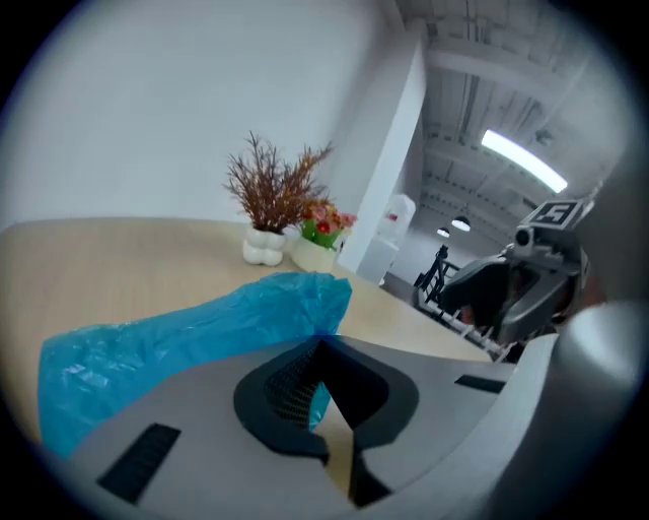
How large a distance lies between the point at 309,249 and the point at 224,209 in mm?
384

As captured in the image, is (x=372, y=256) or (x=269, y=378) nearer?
(x=269, y=378)

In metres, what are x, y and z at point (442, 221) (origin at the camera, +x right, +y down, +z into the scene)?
(3.263, -0.964, 3.535)

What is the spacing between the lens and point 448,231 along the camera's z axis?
11.345 ft

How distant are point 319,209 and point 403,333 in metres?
0.324

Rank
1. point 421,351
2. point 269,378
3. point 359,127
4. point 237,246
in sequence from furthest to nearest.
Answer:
1. point 359,127
2. point 237,246
3. point 421,351
4. point 269,378

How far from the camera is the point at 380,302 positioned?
394mm

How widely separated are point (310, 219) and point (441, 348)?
44.1 cm

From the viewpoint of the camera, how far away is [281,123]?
0.496m

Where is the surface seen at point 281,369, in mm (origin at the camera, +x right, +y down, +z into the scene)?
(-21, 56, 66)

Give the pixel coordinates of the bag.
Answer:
[194, 330]

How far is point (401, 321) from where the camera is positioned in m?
0.335

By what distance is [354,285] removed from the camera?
431 millimetres

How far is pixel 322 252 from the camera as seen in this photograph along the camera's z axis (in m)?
0.392

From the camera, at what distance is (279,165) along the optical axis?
600 mm

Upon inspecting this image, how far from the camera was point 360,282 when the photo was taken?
47.0 cm

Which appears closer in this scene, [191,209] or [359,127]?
[191,209]

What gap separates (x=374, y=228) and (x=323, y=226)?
99.5 centimetres
